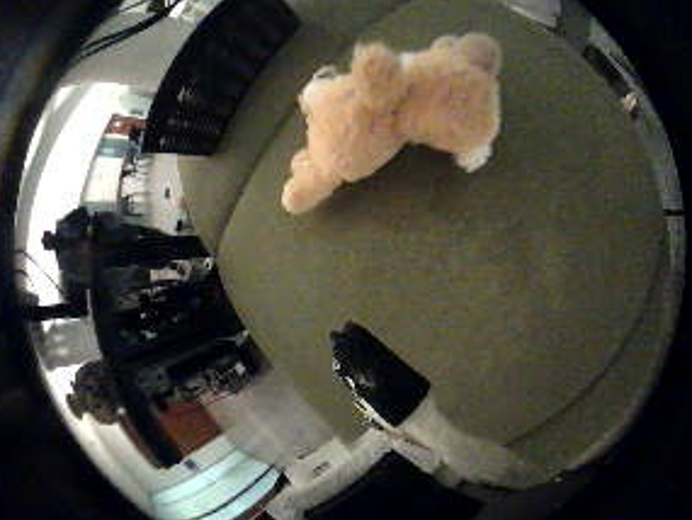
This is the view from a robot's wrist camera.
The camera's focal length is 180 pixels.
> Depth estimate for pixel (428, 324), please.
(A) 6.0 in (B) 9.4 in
A
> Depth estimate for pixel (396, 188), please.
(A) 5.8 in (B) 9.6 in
A
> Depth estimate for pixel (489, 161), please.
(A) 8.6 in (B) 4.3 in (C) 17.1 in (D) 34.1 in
B
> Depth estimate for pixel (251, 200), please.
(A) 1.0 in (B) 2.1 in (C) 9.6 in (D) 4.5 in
C
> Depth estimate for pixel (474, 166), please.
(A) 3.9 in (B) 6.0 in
A
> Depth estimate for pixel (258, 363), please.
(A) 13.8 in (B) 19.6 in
B
